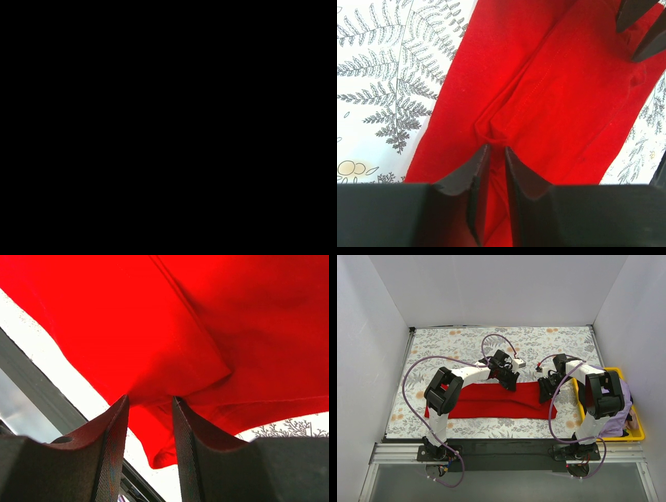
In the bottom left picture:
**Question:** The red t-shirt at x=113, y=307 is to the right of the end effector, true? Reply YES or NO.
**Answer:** NO

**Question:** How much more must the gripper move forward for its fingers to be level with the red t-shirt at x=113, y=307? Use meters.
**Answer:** 0.031 m

